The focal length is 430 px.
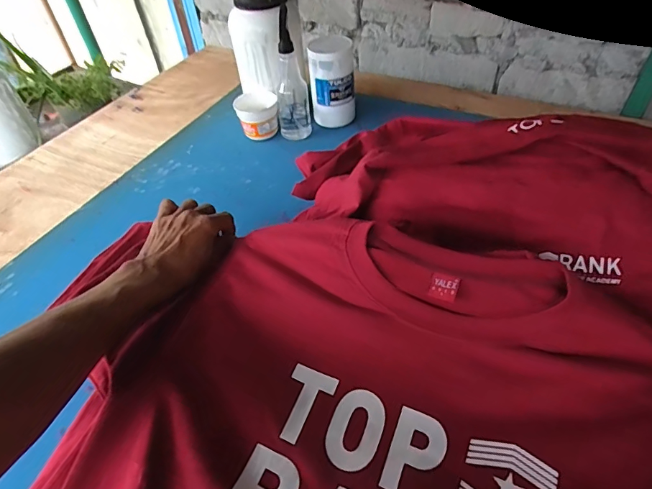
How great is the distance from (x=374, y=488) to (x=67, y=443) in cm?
27.6

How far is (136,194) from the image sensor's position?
85.4 cm

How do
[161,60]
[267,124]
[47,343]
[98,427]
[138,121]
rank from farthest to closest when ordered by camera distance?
[161,60]
[138,121]
[267,124]
[98,427]
[47,343]

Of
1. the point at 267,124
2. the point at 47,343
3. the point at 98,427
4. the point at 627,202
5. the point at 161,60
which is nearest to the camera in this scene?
the point at 47,343

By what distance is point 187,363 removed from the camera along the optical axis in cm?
41.0

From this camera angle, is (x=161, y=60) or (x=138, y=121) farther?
(x=161, y=60)

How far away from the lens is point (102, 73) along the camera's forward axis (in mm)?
1182

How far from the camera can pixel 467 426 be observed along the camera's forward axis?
0.358 metres

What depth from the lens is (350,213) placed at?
562 mm

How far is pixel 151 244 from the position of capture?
0.477 meters

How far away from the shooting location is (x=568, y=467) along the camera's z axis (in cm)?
33.0

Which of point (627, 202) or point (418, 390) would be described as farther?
point (627, 202)

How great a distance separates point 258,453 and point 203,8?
155.0cm

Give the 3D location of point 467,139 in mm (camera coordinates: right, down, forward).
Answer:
(193, -143, 580)

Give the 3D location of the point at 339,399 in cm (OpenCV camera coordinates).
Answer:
(1.2, 14.1, 38.8)

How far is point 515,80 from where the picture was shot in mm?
1132

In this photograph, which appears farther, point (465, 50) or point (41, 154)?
point (465, 50)

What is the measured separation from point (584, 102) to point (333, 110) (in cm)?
65.5

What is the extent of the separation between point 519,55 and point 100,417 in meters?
1.186

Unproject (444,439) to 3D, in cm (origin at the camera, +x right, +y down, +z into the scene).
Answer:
(10.0, 16.4, 35.7)

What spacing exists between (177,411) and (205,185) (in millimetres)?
567

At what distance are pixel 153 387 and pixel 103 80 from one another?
42.63 inches

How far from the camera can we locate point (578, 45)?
1032mm
